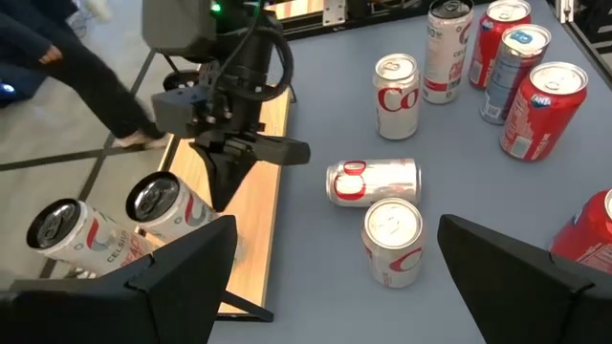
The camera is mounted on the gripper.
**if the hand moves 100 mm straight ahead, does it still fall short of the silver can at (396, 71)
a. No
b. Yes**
b.

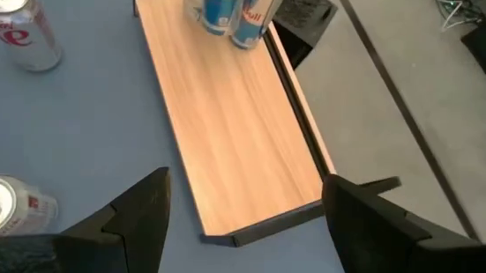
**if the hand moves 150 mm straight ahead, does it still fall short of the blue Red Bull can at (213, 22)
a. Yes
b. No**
a.

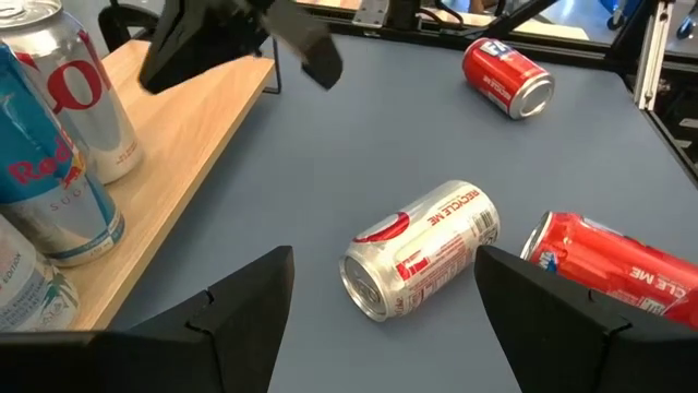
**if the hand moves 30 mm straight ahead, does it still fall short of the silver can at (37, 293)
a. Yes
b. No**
a.

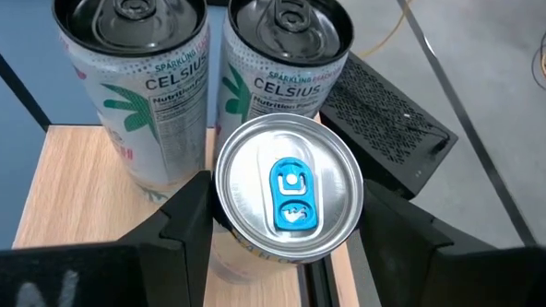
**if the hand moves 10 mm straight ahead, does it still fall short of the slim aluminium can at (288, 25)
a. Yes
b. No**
a.

